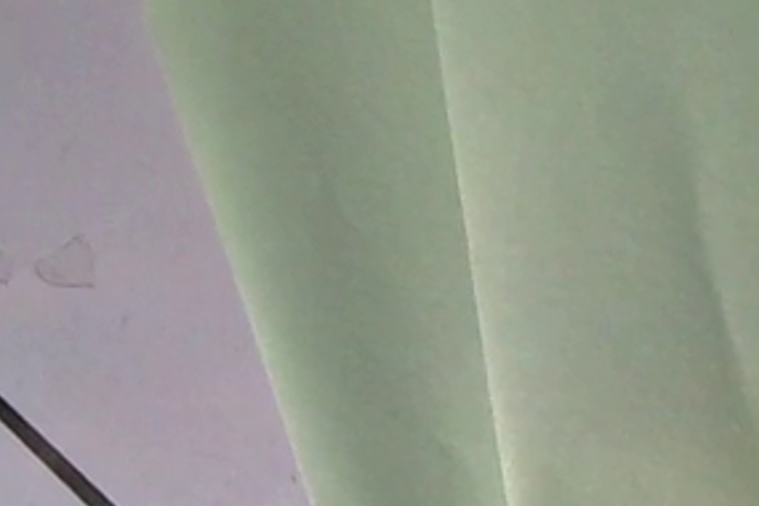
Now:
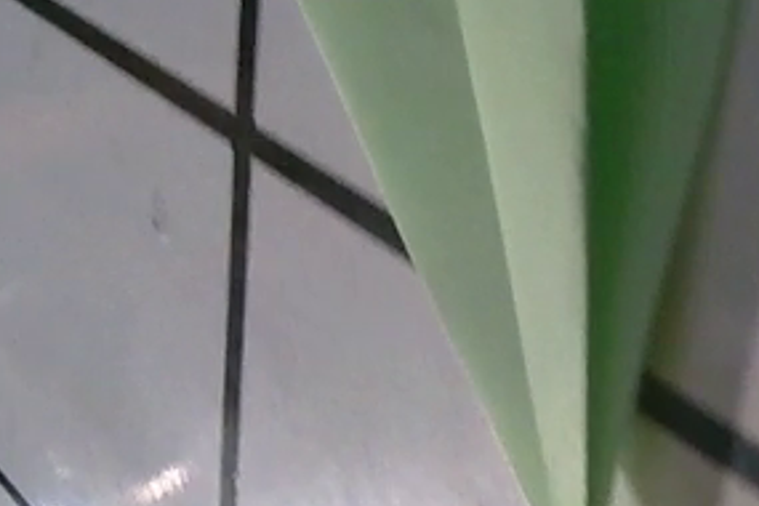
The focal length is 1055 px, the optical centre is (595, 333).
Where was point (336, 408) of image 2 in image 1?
out of view
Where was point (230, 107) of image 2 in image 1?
out of view
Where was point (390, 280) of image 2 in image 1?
out of view
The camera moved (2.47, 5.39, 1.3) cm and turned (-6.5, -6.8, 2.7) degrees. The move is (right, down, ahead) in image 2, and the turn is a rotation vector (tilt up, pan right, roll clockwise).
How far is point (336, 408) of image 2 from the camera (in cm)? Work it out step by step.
Match in image 1: out of view, so can't triangulate
Depth by eye ≈ 11.6 cm
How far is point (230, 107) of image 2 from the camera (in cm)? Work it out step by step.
Match in image 1: out of view, so can't triangulate
Depth by eye ≈ 11.6 cm
